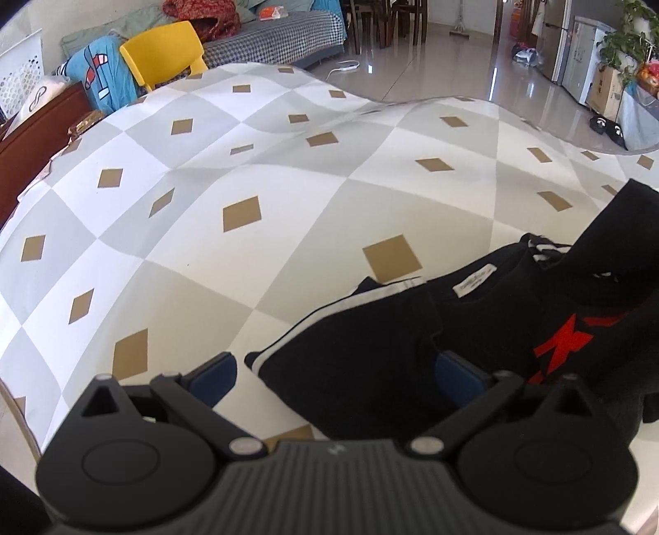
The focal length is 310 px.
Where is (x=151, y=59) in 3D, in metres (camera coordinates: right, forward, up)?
(-0.494, 0.540, 0.600)

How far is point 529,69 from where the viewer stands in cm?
204.4

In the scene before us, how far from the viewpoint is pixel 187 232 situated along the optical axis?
31.3cm

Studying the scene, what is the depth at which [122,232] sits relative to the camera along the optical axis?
0.372 meters

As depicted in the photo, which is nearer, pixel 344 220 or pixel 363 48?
pixel 344 220

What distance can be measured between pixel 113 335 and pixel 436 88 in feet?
5.777

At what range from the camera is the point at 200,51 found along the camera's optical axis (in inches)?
26.68

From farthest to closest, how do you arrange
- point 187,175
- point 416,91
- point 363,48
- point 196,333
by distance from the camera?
point 363,48 → point 416,91 → point 187,175 → point 196,333

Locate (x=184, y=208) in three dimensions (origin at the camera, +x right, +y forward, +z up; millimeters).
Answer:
(-192, 347, 95)

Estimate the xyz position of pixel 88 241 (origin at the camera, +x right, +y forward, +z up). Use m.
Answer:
(-0.383, 0.358, 0.065)

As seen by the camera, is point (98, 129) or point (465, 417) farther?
point (98, 129)

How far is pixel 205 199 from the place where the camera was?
13.62 inches

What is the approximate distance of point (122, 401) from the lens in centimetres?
6.8

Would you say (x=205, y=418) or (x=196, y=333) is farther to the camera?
(x=196, y=333)

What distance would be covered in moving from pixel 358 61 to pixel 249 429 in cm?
214.8

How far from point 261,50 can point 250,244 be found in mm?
1206

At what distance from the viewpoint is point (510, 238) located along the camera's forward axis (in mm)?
279

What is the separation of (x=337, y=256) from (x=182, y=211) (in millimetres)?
214

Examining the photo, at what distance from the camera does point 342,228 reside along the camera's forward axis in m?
0.298

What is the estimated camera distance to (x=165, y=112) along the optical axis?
0.508m

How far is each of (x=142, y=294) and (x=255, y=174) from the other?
0.665 ft

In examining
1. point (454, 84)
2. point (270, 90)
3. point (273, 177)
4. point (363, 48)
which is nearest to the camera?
point (273, 177)

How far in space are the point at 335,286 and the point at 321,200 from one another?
4.53 inches
